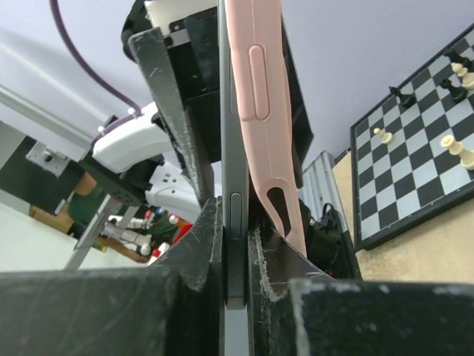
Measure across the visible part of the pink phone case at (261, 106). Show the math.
Real size ≈ 1.3 cm
Opposite edges: (238, 108), (289, 104)
Apparent size = √((289 - 238)² + (108 - 104)²) = 51 px
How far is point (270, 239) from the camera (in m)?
0.097
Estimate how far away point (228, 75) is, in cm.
8.9
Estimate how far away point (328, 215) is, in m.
0.683
